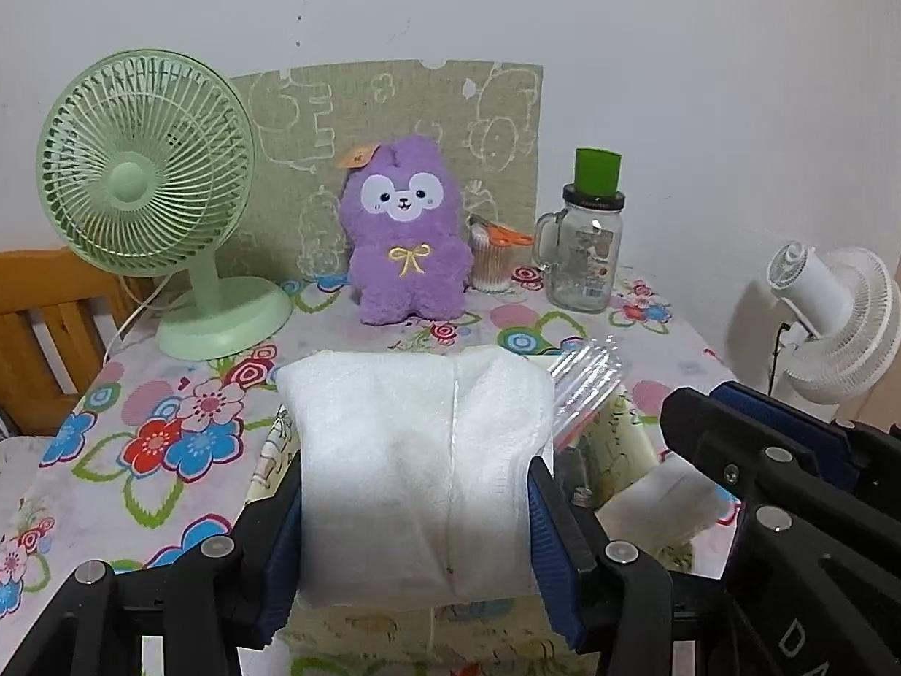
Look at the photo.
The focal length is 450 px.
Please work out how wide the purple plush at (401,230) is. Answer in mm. Approx. 129 millimeters
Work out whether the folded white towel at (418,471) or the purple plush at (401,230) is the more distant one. The purple plush
